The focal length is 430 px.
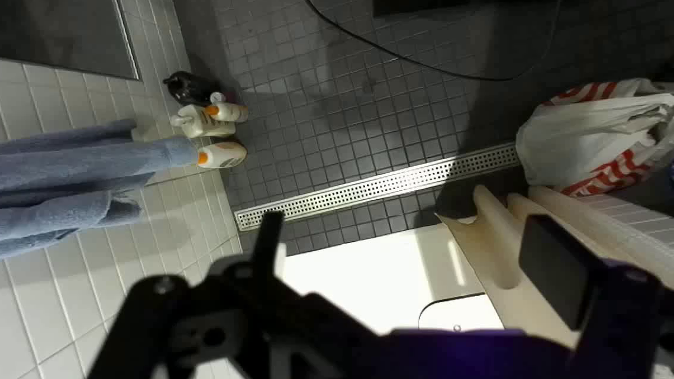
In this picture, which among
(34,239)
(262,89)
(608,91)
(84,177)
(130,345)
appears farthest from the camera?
(262,89)

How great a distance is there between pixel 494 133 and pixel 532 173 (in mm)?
159

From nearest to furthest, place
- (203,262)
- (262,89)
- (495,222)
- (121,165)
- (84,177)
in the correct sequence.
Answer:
(84,177) → (121,165) → (495,222) → (203,262) → (262,89)

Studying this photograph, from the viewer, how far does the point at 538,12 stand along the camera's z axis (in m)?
1.231

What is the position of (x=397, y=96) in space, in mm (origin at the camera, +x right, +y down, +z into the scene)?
(187, -287, 1338)

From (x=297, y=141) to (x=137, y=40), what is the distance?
0.552 metres

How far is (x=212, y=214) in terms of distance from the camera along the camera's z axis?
1366mm

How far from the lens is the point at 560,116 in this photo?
114.3 cm

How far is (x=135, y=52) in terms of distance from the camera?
117.5 centimetres

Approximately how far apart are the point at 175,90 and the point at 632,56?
129.3 centimetres

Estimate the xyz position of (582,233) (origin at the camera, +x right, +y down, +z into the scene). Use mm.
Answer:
(470, 84, 850)

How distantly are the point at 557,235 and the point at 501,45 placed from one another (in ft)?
4.149

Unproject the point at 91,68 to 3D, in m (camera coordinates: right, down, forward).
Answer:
(-0.565, -0.278, 0.978)

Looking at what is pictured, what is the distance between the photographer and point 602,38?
1.205 metres

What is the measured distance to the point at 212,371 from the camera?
1114 mm

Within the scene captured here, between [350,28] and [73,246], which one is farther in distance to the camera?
[350,28]

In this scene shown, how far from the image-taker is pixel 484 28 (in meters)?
1.263

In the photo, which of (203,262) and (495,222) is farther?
(203,262)

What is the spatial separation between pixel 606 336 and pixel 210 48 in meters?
1.524

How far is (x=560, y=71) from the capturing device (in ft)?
4.060

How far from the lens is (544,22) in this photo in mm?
1231

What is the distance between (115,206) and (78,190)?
2.60 inches

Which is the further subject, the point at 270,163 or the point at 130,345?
the point at 270,163
